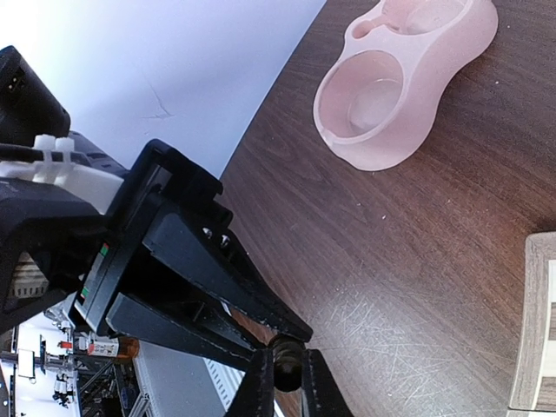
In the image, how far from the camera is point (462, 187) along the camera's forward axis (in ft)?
0.83

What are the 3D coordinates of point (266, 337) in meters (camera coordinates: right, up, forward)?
(-0.024, -0.191, 0.400)

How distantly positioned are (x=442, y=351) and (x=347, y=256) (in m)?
0.15

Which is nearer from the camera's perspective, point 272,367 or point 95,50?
point 272,367

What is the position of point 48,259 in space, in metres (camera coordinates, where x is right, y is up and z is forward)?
(-0.065, -0.015, 0.063)

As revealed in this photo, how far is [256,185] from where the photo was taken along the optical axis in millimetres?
510

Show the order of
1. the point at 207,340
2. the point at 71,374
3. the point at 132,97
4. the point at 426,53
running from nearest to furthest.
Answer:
the point at 207,340 → the point at 426,53 → the point at 132,97 → the point at 71,374

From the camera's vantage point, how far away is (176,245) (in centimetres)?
11.0

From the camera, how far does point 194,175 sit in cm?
15.1

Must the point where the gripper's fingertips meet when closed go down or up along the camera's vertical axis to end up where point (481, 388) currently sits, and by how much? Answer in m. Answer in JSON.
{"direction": "down", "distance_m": 0.109}

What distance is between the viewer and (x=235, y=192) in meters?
0.56

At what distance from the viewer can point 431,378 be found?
0.743 feet

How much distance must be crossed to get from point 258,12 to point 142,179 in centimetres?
53.3

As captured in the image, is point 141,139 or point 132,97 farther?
point 141,139

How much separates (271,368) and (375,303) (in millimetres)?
245

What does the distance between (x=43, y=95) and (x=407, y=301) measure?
334 mm

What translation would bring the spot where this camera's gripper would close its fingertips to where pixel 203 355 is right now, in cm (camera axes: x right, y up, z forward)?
(-3.4, -0.7, 1.6)

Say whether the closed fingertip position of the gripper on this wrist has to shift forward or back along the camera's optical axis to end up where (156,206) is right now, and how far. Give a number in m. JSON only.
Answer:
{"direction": "forward", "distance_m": 0.021}

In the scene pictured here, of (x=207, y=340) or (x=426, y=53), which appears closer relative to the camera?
(x=207, y=340)

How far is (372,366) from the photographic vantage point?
0.28m

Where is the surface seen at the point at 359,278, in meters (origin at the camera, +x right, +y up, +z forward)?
(0.087, -0.082, 0.320)

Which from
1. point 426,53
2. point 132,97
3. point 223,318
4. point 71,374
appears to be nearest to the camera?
point 223,318

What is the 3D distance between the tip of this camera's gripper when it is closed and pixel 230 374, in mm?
423

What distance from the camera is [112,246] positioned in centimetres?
11.2

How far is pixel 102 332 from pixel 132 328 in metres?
0.02

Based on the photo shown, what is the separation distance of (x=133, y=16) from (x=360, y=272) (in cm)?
55.7

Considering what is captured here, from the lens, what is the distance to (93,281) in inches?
4.34
